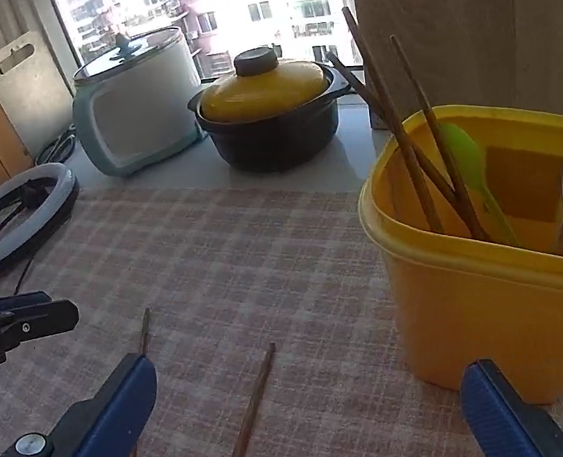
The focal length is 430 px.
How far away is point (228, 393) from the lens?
286mm

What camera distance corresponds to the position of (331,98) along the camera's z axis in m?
0.430

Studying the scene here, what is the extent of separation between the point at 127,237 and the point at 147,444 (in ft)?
0.827

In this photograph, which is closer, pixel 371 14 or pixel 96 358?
pixel 96 358

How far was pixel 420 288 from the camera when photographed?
17.9 centimetres

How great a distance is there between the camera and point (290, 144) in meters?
0.450

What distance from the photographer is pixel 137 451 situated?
262 millimetres

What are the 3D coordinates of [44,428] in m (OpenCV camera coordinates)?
(-0.203, 0.166, 0.292)

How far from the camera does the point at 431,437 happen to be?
0.225 metres

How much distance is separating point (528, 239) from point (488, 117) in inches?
3.27

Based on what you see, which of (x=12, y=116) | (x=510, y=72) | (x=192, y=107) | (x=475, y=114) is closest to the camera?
(x=475, y=114)

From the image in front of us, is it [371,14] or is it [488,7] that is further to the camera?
[371,14]

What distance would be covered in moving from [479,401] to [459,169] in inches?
6.25

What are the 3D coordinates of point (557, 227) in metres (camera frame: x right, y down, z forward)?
(0.167, -0.002, 0.222)

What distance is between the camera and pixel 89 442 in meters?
0.073

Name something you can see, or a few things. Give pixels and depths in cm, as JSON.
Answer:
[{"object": "yellow tub", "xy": [517, 271], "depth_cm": 13.9}]

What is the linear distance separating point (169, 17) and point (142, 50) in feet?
0.614

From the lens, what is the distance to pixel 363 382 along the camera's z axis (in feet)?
0.876
